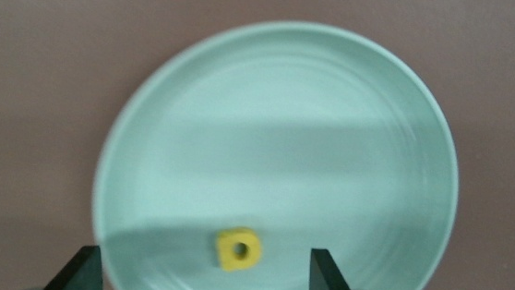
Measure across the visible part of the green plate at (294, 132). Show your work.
Actual size ≈ 19.7 cm
Edges: (95, 184), (457, 184)
Size in pixels = 457 − 95 = 362 px
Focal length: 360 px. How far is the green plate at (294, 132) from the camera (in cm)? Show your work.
Distance = focal length × actual size ÷ size in pixels = 360 × 19.7 ÷ 362 = 19.6 cm
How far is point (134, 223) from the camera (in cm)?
19.9
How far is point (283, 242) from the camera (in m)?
0.22
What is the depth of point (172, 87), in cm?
18.3
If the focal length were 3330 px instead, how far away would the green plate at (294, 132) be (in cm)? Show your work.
Distance = focal length × actual size ÷ size in pixels = 3330 × 19.7 ÷ 362 = 181.2 cm
